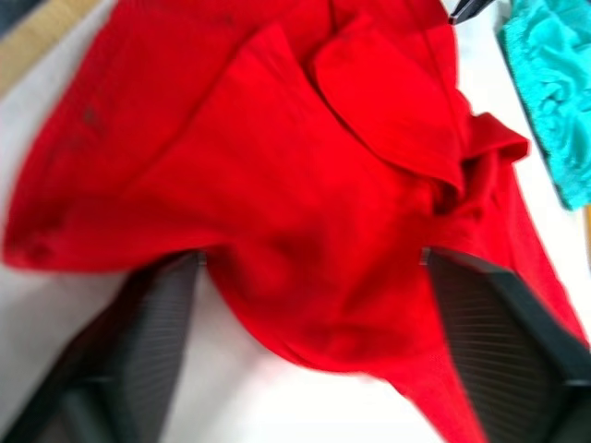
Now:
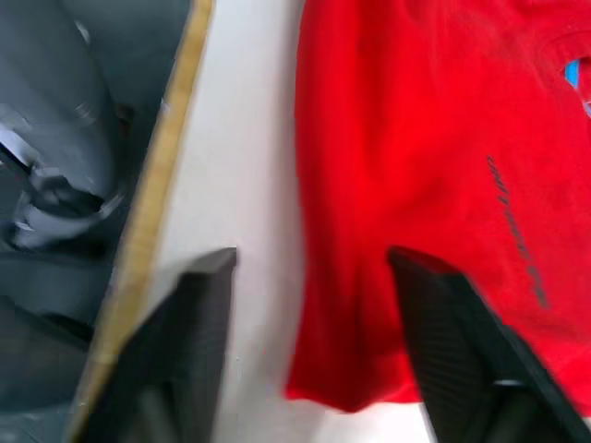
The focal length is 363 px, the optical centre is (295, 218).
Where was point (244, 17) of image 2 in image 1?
out of view
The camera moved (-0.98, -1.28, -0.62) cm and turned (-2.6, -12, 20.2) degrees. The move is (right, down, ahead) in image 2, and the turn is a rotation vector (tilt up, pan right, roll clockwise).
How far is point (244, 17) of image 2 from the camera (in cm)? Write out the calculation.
Match in image 1: out of view, so can't triangulate
Depth: about 14.6 cm
